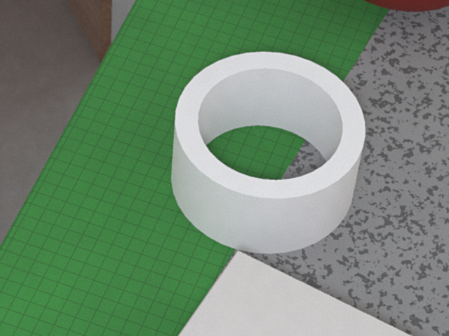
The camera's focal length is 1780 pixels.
farther from camera: the spot at (243, 264) or the spot at (183, 35)? -> spot at (183, 35)
what depth is the spot at (282, 334) at
Use centimeters. -> 85.4
I'd like the distance from the camera to the spot at (356, 138). Use centimeters. -> 92.6
I want to know how far the spot at (1, 328) is from the camera. Use centimeters. -> 89.6
Quick sanity check: the spot at (64, 195) more than 200 centimetres out from the camera? Write 1 for yes and 0 for no. -> 0
